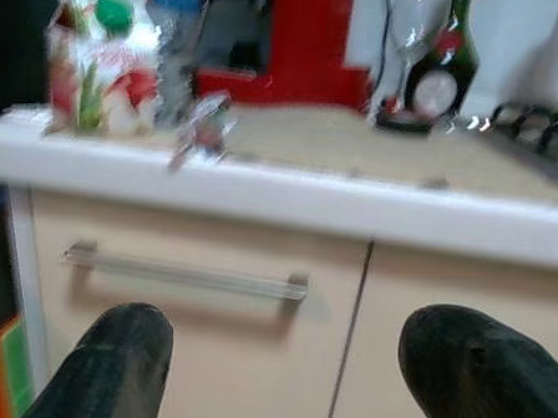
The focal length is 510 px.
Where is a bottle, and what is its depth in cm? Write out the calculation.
Pixel: (439, 81)
Opposite edges: (431, 48), (476, 70)
Span in pixels = √((476 − 431)² + (70 − 48)²) = 50 px
Real span ≈ 7.2 cm
Distance = focal length × real span ÷ span in pixels = 510 × 7.2 ÷ 50 = 73.4 cm
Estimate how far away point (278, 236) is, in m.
0.41
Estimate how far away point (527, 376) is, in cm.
6.9
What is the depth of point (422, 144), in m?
0.55
